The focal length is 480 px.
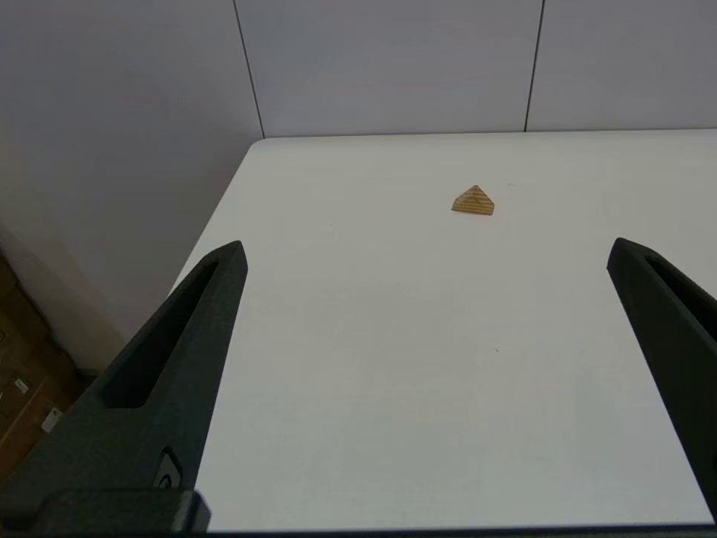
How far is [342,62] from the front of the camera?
0.678 m

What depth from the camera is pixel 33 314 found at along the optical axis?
3.748 ft

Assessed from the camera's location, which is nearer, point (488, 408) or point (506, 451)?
point (506, 451)

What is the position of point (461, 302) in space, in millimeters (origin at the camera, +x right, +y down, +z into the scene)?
(97, 32, 448)

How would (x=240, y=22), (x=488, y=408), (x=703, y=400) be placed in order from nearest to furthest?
(x=703, y=400), (x=488, y=408), (x=240, y=22)

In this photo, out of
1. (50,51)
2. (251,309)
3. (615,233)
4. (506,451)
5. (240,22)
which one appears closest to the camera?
(506,451)

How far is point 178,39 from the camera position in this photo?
683 mm

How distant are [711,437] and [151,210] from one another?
926 mm

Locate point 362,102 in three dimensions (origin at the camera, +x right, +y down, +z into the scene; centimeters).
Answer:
(0.8, -24.3, 71.0)

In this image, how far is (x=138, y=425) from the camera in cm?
7.3

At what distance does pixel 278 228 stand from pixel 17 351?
86.7cm

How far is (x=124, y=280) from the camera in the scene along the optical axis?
1.022 m

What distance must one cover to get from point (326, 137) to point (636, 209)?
44.4cm

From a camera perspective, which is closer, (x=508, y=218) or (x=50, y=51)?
(x=508, y=218)

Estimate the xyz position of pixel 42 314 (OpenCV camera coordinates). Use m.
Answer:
(-0.718, 0.104, 1.155)

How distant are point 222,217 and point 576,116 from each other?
0.523 meters

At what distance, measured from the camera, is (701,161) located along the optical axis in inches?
24.13

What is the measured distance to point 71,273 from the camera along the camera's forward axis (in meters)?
1.034

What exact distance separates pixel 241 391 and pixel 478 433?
0.188 m

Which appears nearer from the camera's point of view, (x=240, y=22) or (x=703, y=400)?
(x=703, y=400)

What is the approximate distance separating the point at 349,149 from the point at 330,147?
0.029 m

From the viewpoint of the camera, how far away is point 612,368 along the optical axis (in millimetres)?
376

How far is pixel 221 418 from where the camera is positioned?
1.229 ft
